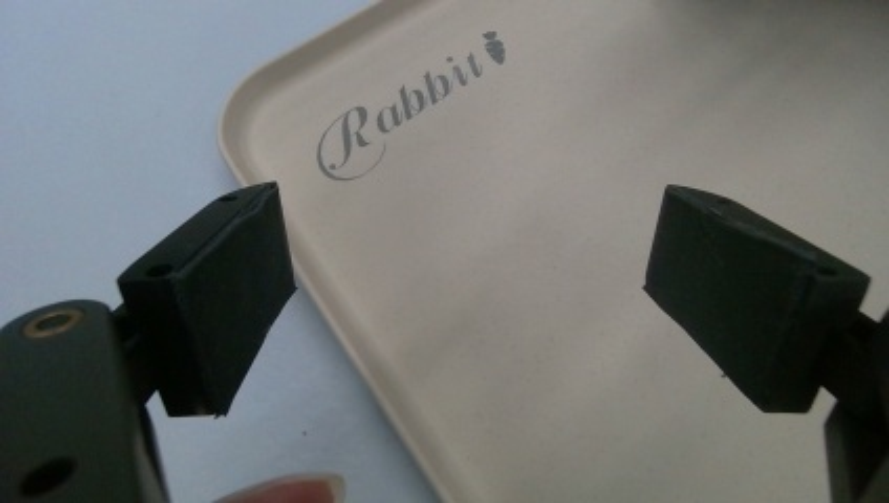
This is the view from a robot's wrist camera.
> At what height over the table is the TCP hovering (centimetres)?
I'd estimate 6.4 cm.
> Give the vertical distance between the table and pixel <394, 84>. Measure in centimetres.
It's 0.0 cm up.
